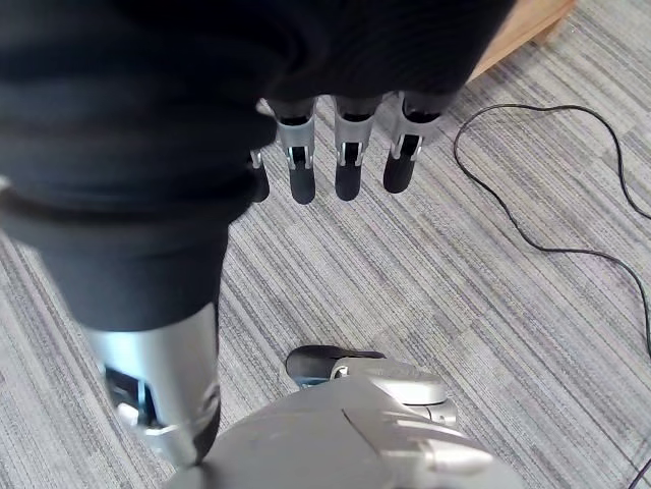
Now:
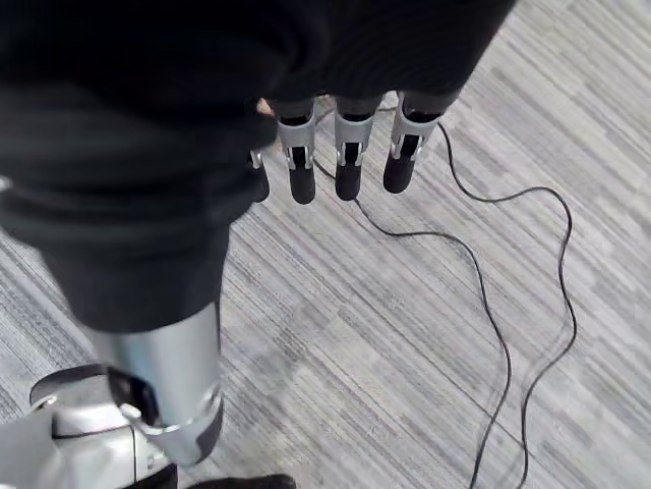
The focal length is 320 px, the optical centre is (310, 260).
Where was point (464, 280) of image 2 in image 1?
[624, 311]
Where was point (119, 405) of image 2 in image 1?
moved
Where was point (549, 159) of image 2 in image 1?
out of view
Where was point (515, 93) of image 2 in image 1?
out of view
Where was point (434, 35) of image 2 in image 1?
on the gripper
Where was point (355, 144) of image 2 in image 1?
on the gripper
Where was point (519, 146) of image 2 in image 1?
out of view
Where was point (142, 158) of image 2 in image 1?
on the gripper
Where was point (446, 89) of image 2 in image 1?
on the gripper
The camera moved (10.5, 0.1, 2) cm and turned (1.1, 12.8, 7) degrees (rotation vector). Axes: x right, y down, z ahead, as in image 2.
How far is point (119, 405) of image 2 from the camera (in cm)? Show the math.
Same point in image 1: it moved, so can't triangulate
Depth ~ 8.8 cm
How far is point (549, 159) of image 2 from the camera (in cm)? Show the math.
Same point in image 1: out of view, so can't triangulate
Depth ~ 69.8 cm
